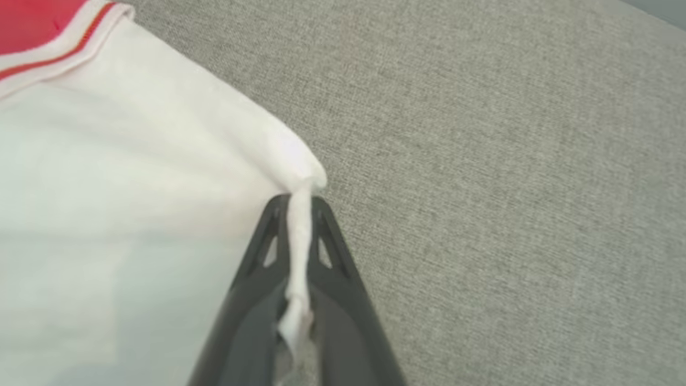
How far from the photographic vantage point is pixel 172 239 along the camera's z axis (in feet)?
0.44

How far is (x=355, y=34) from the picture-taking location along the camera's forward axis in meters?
0.19

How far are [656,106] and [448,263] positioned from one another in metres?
0.13

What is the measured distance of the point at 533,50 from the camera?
8.30 inches

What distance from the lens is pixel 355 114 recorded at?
0.18 m

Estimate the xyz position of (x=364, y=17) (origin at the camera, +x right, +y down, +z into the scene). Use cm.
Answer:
(0.9, -7.5, 19.1)

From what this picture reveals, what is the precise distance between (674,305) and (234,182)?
18.3cm

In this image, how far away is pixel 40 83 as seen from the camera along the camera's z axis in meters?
0.14

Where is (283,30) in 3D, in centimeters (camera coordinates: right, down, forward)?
(-2.4, -6.6, 17.8)

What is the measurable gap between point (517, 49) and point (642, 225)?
90mm

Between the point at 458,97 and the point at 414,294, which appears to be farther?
the point at 458,97

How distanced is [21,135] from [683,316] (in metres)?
0.26

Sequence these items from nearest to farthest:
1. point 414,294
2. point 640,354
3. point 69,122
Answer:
point 69,122, point 414,294, point 640,354

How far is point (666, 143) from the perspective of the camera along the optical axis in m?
0.22

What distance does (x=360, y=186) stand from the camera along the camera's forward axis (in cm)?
17.1

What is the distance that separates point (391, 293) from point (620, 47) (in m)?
0.17

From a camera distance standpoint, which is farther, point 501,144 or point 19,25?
point 501,144

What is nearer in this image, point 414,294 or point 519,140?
point 414,294

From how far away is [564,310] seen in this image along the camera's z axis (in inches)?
7.20

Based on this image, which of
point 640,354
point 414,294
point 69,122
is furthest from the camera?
point 640,354

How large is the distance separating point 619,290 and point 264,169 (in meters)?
0.15

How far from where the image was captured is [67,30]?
144 millimetres

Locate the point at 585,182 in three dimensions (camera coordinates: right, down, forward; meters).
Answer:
(0.099, -0.005, 0.199)
